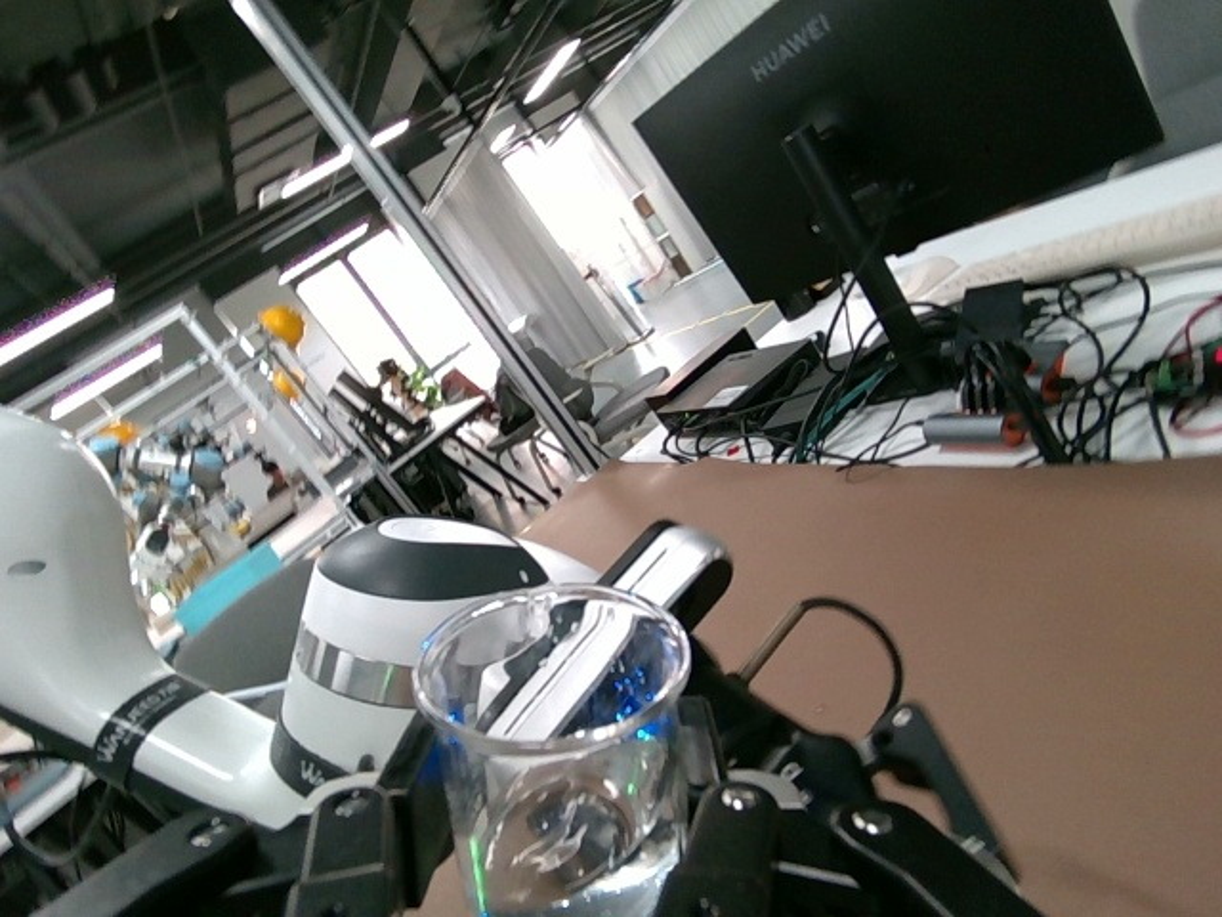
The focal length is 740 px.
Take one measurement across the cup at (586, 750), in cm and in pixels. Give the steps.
Physical span ≈ 4.3 cm
Edge pixels: (442, 750), (678, 750)
Span in the image = 678 - 442 = 236 px
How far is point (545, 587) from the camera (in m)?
0.168
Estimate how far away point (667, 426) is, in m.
1.299
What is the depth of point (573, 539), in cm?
112.9
